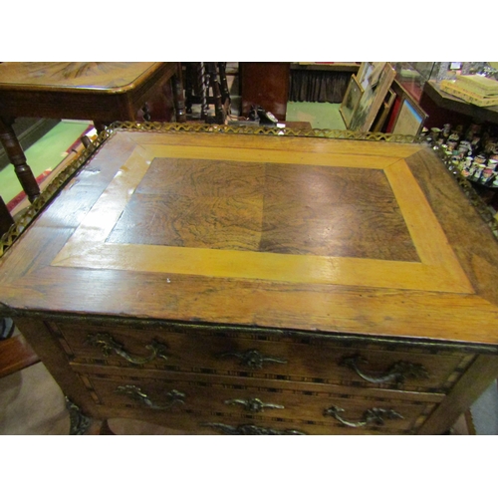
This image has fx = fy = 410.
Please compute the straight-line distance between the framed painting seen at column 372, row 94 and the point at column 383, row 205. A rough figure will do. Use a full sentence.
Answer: The Euclidean distance from the framed painting seen at column 372, row 94 to the point at column 383, row 205 measures 139 centimeters.
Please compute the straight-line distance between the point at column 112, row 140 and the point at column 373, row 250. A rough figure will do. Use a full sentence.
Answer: The Euclidean distance from the point at column 112, row 140 to the point at column 373, row 250 measures 69 centimeters.
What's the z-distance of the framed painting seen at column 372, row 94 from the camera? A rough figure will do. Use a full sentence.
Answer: Seen from the camera, the framed painting seen at column 372, row 94 lies at a depth of 205 centimeters.
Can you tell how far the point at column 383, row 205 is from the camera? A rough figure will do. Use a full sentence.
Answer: Measured from the camera, the point at column 383, row 205 is 89 centimeters away.
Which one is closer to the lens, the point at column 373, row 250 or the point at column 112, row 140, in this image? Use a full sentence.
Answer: Depth-wise, of the point at column 373, row 250 and the point at column 112, row 140, the nearer is the point at column 373, row 250.
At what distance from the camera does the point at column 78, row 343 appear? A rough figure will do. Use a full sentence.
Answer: The point at column 78, row 343 has a depth from the camera of 79 centimeters.
